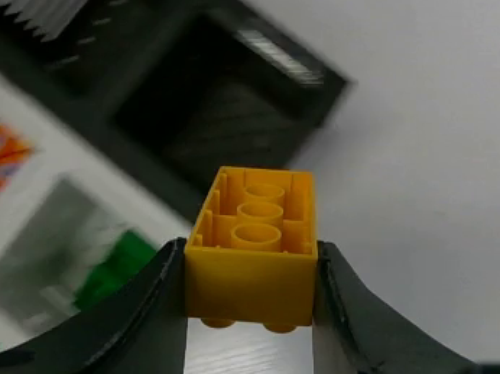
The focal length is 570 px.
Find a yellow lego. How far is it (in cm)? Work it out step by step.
Location: (250, 253)
Endpoints: (188, 245), (317, 253)
Size in the image = sqrt((317 - 188)^2 + (253 - 245)^2) = 129 px
Physical size ≈ 3.0 cm
Depth = focal length * physical size / size in the image = 570 * 3.0 / 129 = 13.3 cm
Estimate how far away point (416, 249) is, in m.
0.41
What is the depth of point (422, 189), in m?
0.41
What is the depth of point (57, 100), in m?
0.28
